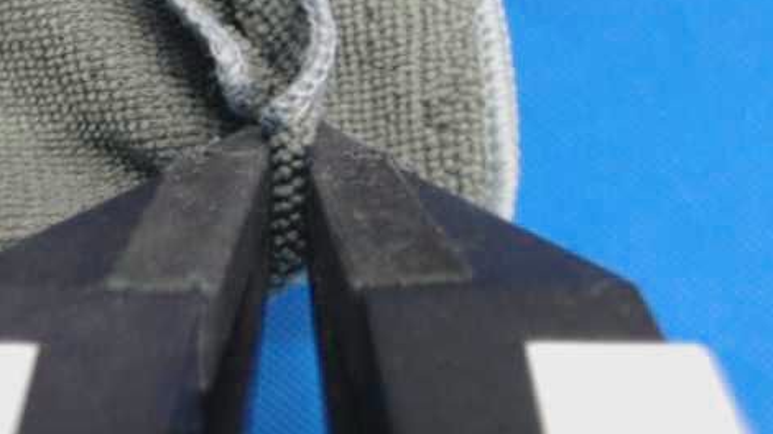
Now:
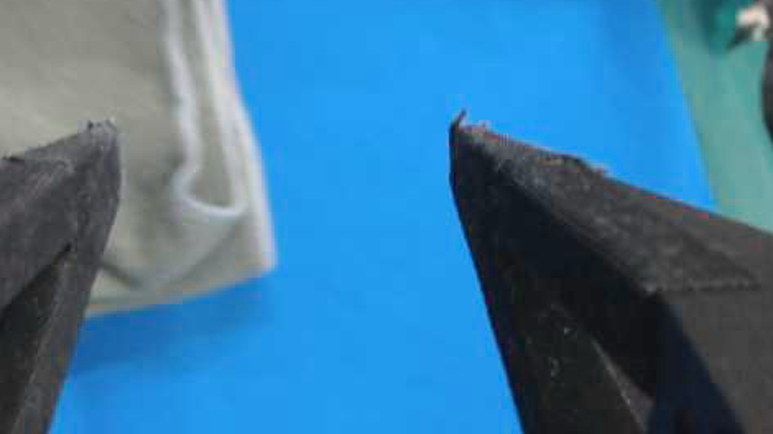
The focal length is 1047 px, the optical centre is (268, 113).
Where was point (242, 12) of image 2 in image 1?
out of view
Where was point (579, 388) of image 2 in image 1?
on the gripper
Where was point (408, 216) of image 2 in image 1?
[717, 102]
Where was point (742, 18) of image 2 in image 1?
out of view
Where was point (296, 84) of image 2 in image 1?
out of view
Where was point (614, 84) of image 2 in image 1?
out of view
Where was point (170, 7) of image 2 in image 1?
out of view
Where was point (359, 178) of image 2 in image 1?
[640, 24]
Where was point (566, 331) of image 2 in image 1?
on the gripper
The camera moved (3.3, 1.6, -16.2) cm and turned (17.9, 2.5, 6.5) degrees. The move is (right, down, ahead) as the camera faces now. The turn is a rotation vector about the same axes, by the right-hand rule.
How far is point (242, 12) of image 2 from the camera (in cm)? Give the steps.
Same point in image 1: out of view, so can't triangulate
Estimated depth: about 38.5 cm
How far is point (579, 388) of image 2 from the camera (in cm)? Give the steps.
Same point in image 1: it moves with the camera, so can't triangulate
Estimated depth: about 12.2 cm
